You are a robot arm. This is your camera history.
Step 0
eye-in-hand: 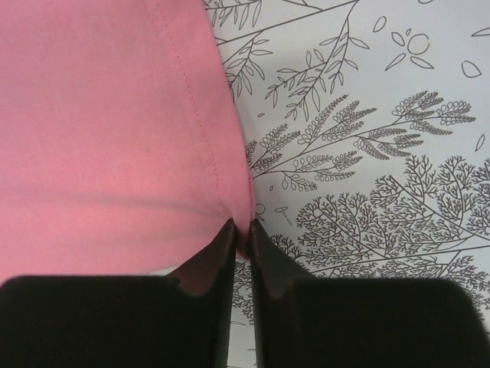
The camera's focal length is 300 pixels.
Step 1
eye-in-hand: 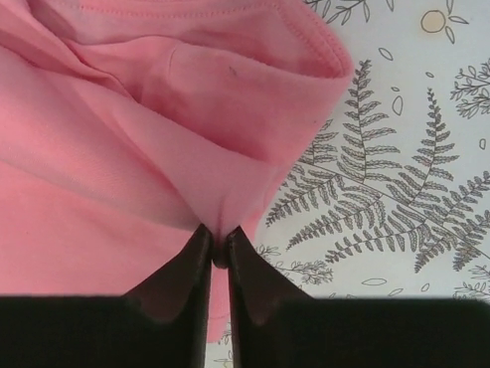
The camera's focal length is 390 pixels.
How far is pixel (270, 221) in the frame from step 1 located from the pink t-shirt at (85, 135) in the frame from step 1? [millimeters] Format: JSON {"answer_mm": 100}
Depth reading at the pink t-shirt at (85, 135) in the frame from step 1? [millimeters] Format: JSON {"answer_mm": 149}
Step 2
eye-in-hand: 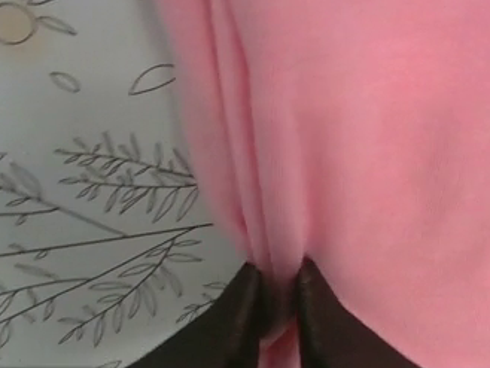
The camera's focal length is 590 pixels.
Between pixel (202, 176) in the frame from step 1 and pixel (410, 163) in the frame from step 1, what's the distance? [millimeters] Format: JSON {"answer_mm": 94}
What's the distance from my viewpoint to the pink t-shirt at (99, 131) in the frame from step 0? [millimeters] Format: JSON {"answer_mm": 140}
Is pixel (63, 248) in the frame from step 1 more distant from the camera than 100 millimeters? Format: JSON {"answer": true}
